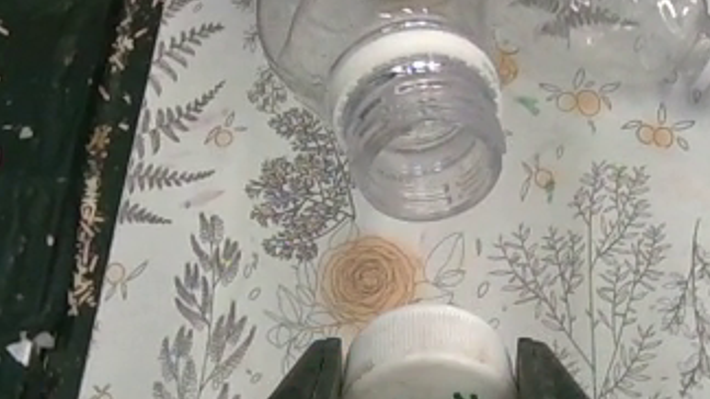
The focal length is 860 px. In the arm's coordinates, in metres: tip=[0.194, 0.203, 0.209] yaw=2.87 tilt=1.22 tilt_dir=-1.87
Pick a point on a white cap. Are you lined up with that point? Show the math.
White cap: pixel (430, 384)
Where the gripper would land, going straight down: (435, 361)
Offset right in the image ≈ -0.002 m
Offset up in the image ≈ -0.008 m
Image right, in the arm's axes = (cos(yaw), sin(yaw)) = (cos(2.87), sin(2.87)) = (-0.963, 0.268)
Image up, in the arm's axes = (-sin(yaw), cos(yaw)) = (-0.268, -0.963)
Move = offset right × image right + offset up × image up = -0.002 × (-0.963, 0.268) + (-0.008) × (-0.268, -0.963) = (0.004, 0.007) m
Target = tip + move = (0.194, 0.203) + (0.004, 0.007) = (0.198, 0.210) m
Distance to move = √(0.004² + 0.007²) = 0.008 m
Lined up (within 0.02 m)? 0.008 < 0.02, so yes
